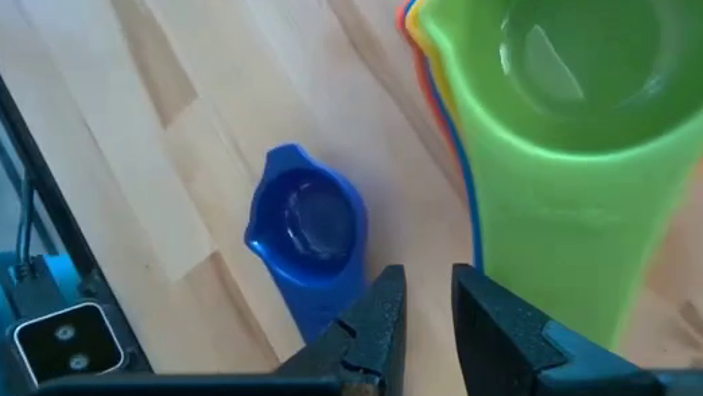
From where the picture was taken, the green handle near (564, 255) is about 103 millimetres away.
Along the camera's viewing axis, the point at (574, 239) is 101 millimetres out.
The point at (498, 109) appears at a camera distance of 110 millimetres.
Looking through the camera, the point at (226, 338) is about 243 millimetres away.
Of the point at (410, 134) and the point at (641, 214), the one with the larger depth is the point at (410, 134).
